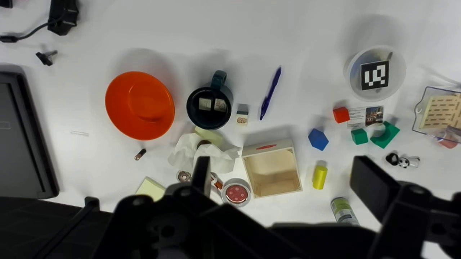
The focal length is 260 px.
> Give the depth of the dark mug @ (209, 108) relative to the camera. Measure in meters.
0.648 m
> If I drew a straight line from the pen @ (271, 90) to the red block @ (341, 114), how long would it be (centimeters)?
17.8 cm
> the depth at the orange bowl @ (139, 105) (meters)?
0.710 m
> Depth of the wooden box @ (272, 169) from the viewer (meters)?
0.745 m
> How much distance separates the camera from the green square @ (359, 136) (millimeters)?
651 mm
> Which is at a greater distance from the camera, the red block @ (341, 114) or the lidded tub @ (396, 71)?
the red block
